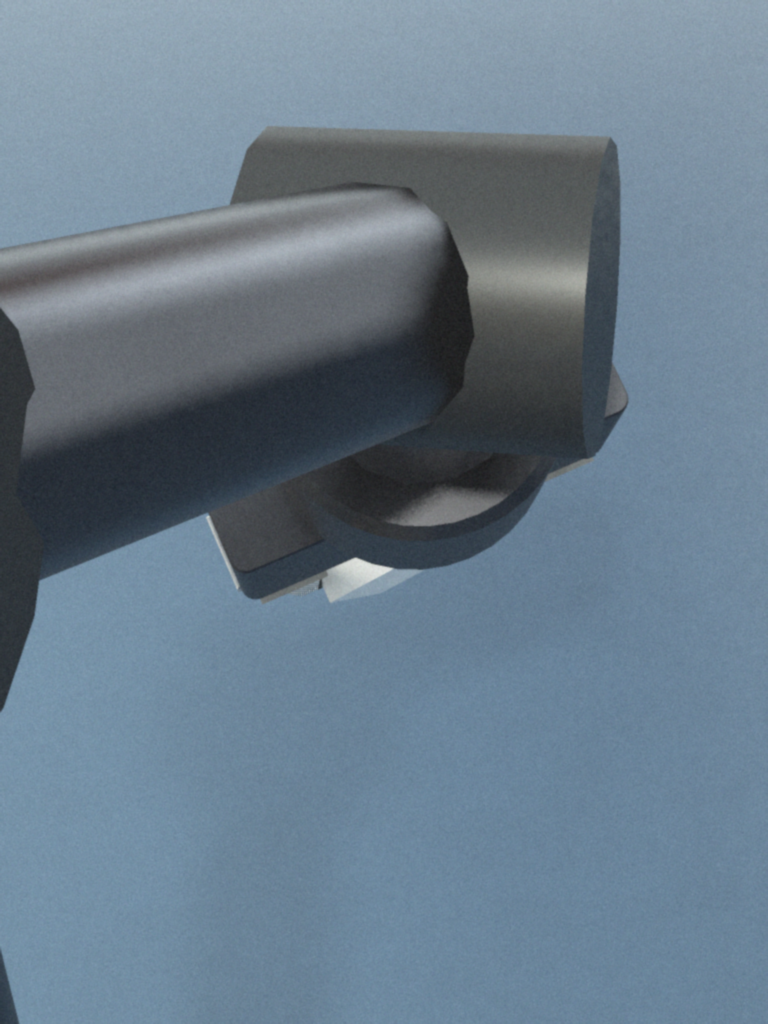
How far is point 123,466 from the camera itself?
9.37 inches

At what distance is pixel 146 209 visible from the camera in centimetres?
174.4

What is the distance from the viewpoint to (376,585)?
24.10 inches

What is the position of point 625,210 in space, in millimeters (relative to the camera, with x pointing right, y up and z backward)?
(233, 291, -1687)

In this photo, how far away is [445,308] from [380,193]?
0.96 inches

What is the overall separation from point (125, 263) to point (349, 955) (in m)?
0.63

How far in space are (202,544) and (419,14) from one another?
1.40 metres

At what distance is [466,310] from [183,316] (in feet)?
0.23

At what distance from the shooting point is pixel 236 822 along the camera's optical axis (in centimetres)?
91.9

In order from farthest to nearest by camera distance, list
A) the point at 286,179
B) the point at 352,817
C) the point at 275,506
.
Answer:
the point at 352,817 > the point at 275,506 > the point at 286,179

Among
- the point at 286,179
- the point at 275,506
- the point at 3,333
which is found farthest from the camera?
the point at 275,506

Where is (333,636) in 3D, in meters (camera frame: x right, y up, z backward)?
(-0.031, -0.076, -1.068)

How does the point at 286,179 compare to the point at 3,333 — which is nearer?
the point at 3,333

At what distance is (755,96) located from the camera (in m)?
1.99

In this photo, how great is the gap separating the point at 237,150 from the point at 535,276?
163.9cm

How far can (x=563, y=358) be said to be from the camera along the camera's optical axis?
1.007ft

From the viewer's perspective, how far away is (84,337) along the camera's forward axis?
0.769 ft

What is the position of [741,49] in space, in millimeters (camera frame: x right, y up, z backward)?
(442, 571, -2160)

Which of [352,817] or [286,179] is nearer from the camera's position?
[286,179]

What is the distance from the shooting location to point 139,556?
1.16m

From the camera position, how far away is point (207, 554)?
1.16 metres

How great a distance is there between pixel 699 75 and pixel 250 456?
1917 mm

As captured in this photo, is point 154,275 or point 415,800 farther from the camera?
point 415,800
